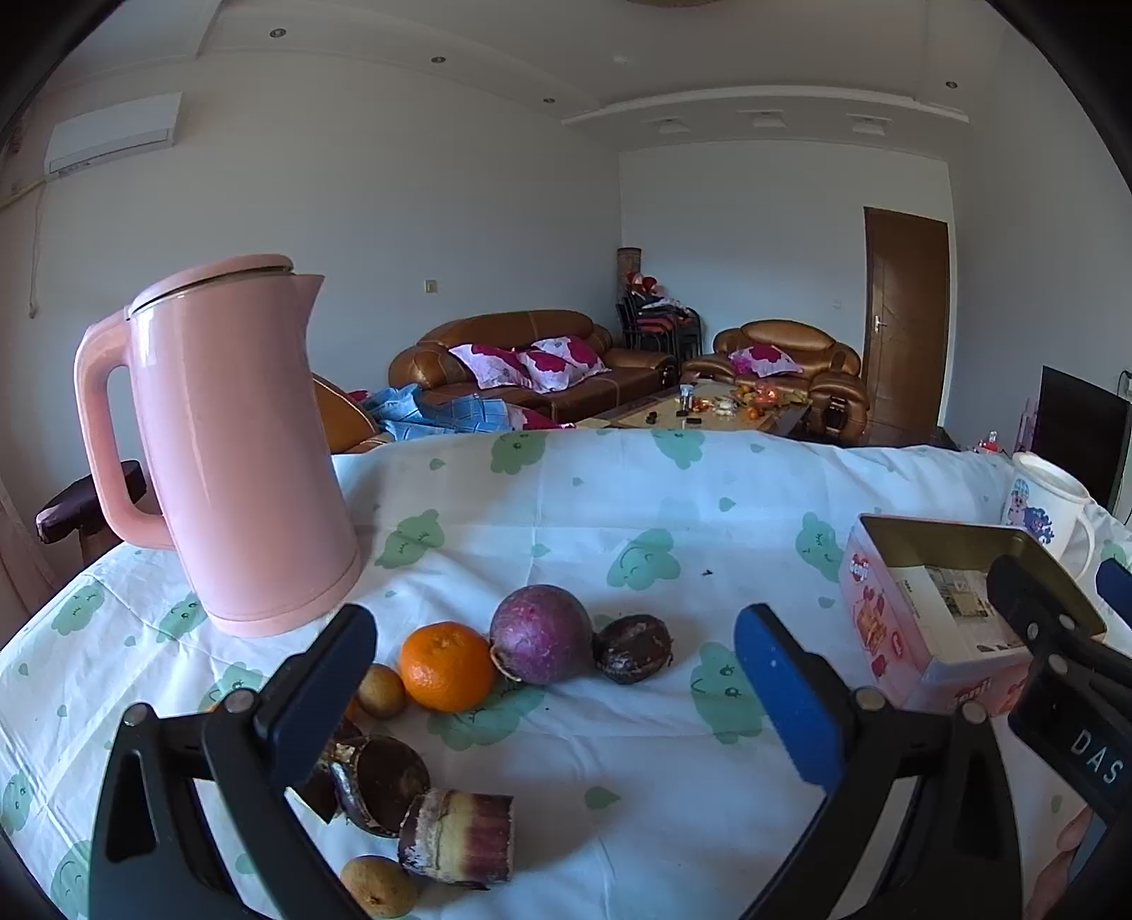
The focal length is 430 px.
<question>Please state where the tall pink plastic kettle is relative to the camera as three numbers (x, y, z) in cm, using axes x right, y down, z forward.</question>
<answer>[-18.3, -7.5, 16.8]</answer>
